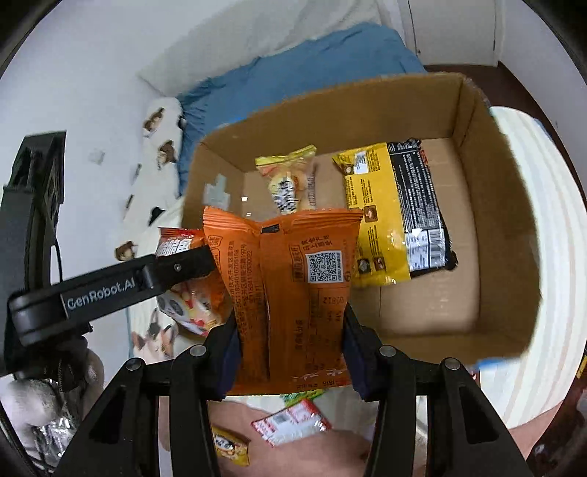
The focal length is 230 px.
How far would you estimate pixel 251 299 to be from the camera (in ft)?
0.32

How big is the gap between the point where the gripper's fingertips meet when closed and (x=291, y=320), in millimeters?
34

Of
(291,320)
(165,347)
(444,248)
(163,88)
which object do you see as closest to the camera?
(291,320)

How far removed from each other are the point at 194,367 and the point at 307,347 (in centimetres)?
5.2

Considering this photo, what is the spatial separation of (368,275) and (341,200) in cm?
10.2

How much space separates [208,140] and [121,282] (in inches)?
9.38

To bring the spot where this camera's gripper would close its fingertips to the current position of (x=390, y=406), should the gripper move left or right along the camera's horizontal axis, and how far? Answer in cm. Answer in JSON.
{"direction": "right", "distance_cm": 2.7}

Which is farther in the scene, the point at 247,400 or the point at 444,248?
the point at 247,400

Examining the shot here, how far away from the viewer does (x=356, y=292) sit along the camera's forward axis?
230 mm

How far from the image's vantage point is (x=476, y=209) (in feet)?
0.62

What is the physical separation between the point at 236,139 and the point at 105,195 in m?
1.04

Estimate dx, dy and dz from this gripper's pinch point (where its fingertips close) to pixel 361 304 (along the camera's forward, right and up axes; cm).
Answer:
(9.6, 7.3, -2.3)

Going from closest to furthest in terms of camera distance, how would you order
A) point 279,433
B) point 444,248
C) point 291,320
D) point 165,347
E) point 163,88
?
point 291,320
point 444,248
point 279,433
point 165,347
point 163,88

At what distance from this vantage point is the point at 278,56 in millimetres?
933

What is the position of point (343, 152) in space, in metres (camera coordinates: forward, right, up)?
(0.270, 0.069, 0.124)

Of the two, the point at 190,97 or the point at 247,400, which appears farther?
the point at 190,97

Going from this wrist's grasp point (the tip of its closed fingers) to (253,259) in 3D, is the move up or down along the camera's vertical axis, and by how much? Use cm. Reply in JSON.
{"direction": "up", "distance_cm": 3.1}

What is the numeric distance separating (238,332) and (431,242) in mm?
187

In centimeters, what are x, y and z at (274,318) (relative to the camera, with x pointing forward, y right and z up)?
(9.6, -0.7, -3.1)

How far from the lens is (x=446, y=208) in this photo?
20.8 cm

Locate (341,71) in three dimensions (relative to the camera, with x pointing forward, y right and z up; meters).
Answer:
(0.740, 0.220, 0.762)

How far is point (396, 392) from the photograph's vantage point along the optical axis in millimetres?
51

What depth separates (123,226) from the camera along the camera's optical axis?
2.805 feet

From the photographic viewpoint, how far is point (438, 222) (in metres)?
0.18

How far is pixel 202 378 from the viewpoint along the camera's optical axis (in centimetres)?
6.3

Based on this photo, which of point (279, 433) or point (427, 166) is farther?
point (279, 433)

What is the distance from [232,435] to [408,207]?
17.34 inches
